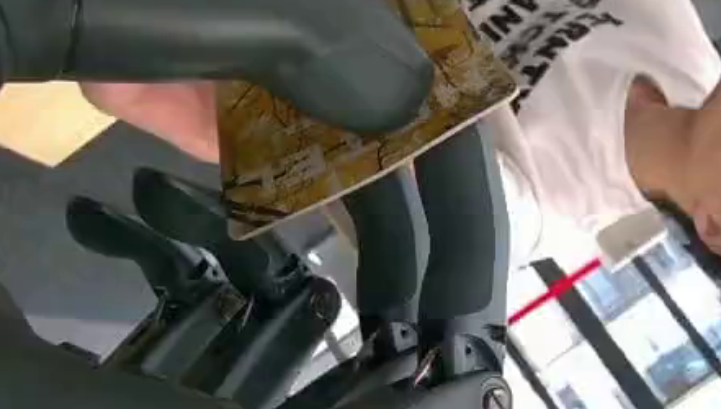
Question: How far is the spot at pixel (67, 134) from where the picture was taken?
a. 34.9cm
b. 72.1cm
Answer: b.

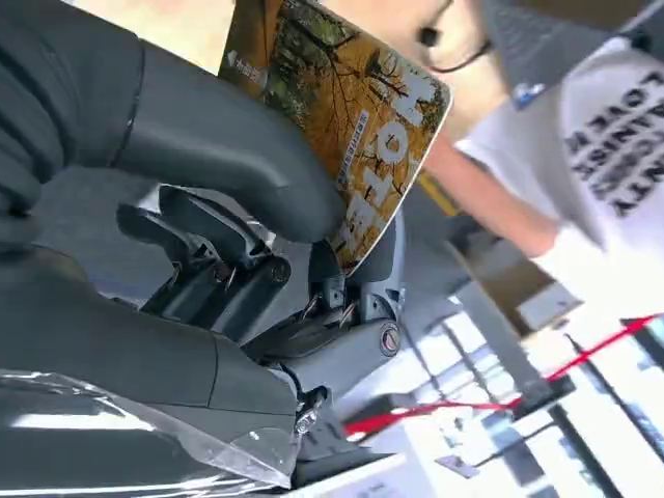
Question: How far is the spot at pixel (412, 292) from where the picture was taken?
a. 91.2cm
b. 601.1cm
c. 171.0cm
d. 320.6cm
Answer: d.

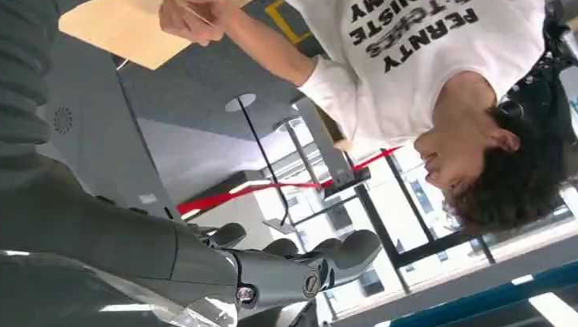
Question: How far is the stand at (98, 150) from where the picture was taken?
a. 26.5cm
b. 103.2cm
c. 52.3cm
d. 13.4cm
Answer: b.

